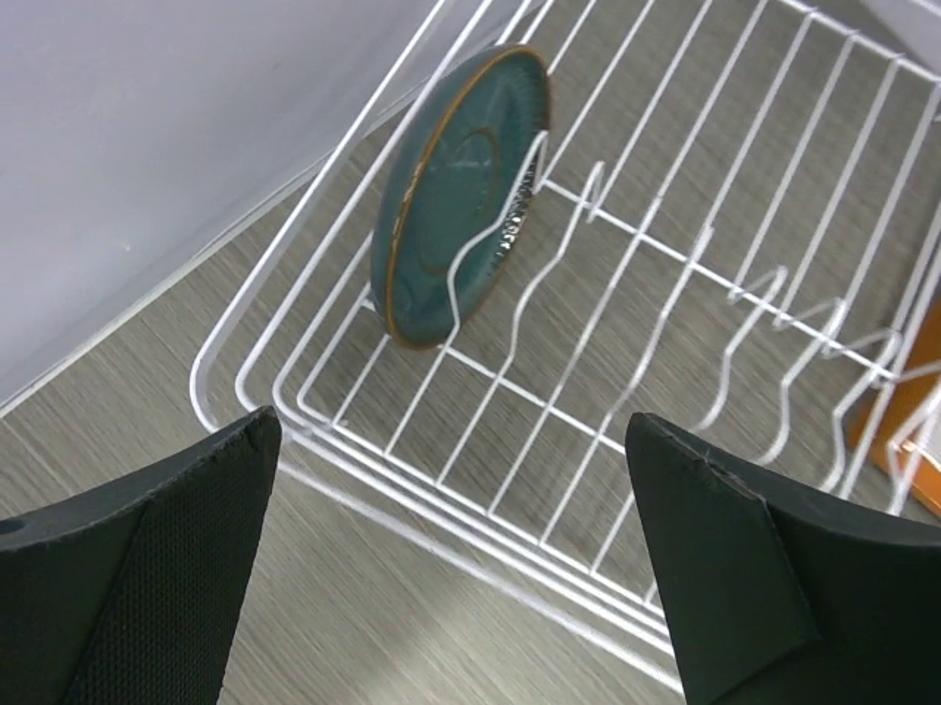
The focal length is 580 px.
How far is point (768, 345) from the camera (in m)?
0.336
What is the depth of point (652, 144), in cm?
35.1
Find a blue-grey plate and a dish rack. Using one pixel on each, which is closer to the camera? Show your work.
Blue-grey plate: at (475, 128), depth ~ 24.1 cm
Dish rack: at (724, 270), depth ~ 34.2 cm
Compare the depths: 24.1 < 34.2
Closer: blue-grey plate
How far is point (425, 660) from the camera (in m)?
0.291
